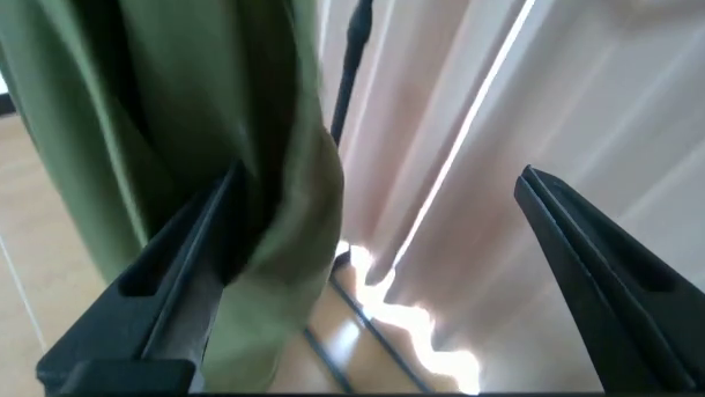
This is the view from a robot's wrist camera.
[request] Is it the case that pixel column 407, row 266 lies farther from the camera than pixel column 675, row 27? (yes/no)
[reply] Yes
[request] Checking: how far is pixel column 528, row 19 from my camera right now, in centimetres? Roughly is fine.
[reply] 52 cm
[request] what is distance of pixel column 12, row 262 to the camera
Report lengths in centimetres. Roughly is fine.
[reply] 108 cm
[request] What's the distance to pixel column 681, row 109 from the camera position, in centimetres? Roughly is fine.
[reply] 45 cm
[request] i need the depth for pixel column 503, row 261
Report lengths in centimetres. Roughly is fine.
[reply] 76 cm
